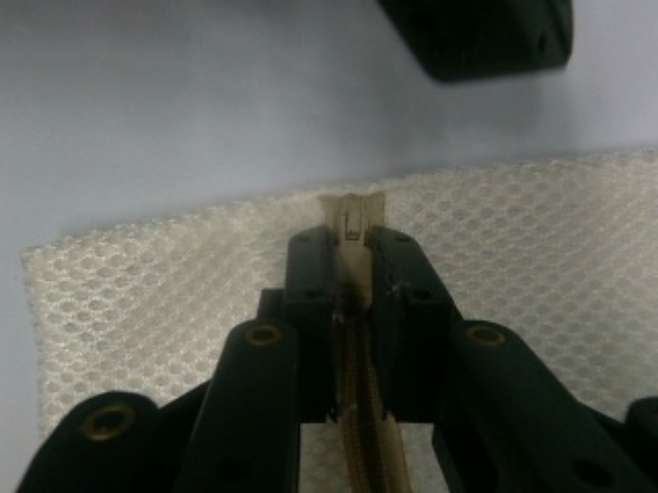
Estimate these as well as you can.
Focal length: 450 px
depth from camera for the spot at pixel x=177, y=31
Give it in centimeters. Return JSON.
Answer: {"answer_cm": 12.1}
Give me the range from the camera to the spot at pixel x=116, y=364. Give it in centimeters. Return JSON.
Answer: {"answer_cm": 11.0}
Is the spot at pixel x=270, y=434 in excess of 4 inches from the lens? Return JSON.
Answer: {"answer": false}
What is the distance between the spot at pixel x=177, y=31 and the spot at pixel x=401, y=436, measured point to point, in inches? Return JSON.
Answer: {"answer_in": 4.6}
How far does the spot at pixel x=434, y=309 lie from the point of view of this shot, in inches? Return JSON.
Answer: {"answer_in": 2.7}
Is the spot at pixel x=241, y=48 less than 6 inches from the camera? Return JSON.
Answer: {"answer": true}
